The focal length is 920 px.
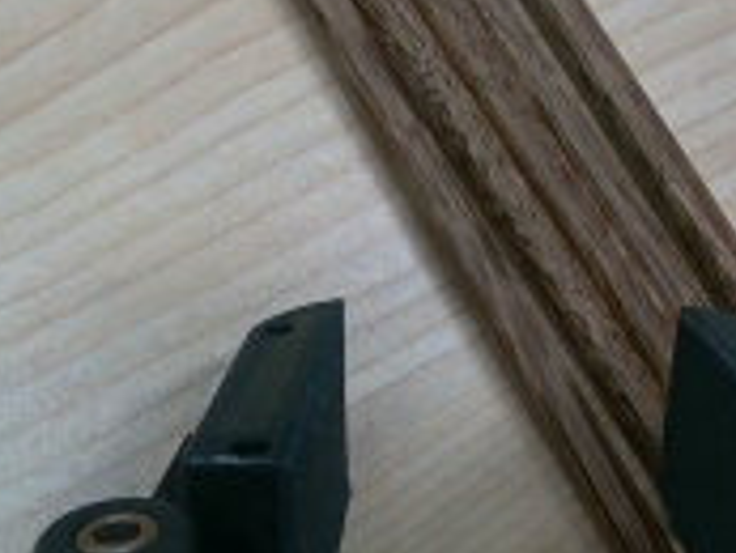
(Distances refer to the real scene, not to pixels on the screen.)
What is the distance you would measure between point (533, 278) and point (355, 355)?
0.025 meters

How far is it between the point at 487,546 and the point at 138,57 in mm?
82

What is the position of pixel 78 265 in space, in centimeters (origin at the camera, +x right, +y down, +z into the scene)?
(-3.6, -0.1, 11.8)

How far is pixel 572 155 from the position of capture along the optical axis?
12.8 centimetres

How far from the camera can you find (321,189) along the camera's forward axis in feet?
0.412

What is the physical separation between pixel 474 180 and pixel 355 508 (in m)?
0.047

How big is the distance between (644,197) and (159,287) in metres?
0.066

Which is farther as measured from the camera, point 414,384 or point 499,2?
point 499,2

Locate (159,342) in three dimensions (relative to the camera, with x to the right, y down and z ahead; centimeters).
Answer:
(-2.5, 0.8, 11.4)

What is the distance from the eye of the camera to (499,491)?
0.354 feet

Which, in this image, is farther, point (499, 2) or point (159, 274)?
point (499, 2)

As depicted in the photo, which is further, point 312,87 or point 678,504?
point 312,87

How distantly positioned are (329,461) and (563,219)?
0.176 feet

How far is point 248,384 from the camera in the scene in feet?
0.269

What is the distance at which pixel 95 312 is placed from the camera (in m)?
0.115

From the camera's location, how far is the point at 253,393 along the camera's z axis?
81 millimetres

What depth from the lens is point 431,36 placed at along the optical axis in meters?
0.136

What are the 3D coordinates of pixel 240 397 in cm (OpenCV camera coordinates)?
(-1.1, 1.1, 8.0)

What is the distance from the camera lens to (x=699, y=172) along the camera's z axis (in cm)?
13.2

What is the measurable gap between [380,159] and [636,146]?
3.6cm

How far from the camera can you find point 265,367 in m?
0.085
